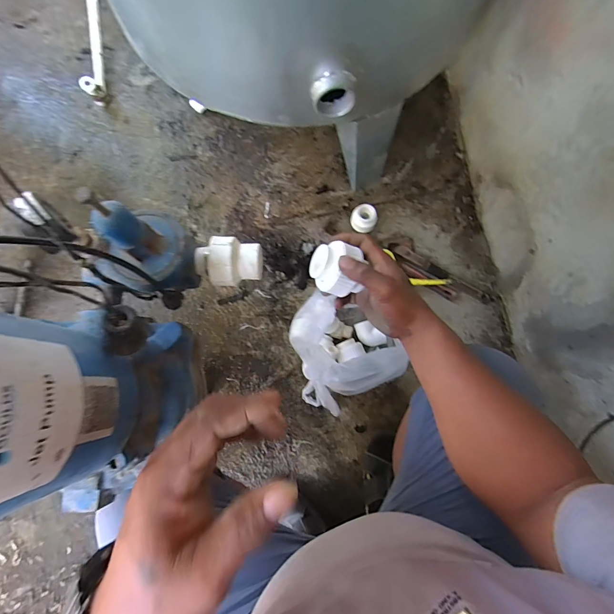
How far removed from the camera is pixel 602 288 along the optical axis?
1.817ft

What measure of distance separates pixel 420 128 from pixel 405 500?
866mm

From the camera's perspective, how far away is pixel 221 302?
81.9 centimetres

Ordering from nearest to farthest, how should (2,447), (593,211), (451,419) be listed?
(2,447)
(451,419)
(593,211)

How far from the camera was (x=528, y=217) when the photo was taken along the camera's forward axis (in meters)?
0.689

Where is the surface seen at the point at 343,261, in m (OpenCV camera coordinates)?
(0.039, -0.050, 0.380)

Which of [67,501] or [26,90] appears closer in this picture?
[67,501]

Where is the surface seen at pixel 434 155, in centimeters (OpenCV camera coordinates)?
(32.1, -38.1, 87.5)

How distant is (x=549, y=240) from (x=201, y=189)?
762mm

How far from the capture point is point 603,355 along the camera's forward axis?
575 millimetres

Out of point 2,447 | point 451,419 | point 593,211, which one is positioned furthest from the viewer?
point 593,211

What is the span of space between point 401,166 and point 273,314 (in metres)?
0.495

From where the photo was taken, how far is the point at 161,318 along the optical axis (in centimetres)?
81.1

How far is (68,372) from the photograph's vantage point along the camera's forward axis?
0.766 ft

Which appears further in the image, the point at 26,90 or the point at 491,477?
the point at 26,90

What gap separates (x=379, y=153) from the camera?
30.90 inches

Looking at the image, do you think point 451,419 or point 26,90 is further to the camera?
point 26,90

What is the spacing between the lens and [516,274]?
741mm

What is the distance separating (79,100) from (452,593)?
1.197 m

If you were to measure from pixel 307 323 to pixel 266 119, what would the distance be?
0.404 metres

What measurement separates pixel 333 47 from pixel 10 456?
0.637 metres

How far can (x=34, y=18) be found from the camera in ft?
3.023

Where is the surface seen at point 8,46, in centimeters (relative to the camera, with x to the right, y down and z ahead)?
(-79.5, -69.5, 90.8)
